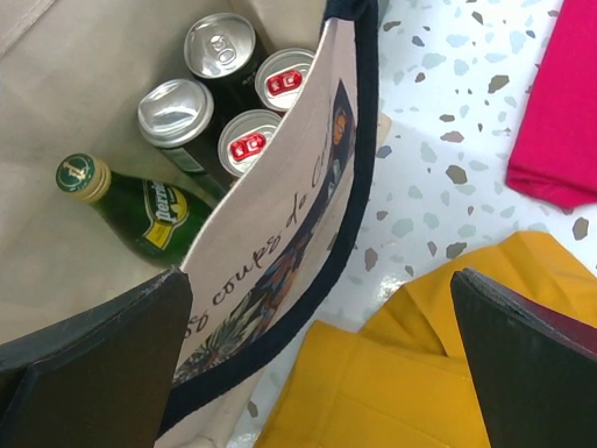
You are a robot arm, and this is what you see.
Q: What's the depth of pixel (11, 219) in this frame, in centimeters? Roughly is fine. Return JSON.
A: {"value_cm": 29}
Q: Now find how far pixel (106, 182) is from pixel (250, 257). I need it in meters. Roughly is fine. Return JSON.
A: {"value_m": 0.12}
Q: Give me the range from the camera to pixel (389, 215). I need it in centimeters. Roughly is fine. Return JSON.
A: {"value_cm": 41}
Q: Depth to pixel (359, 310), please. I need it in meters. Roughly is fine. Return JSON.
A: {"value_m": 0.40}
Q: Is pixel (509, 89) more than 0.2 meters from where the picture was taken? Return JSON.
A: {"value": true}
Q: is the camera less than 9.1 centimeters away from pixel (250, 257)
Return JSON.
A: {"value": false}
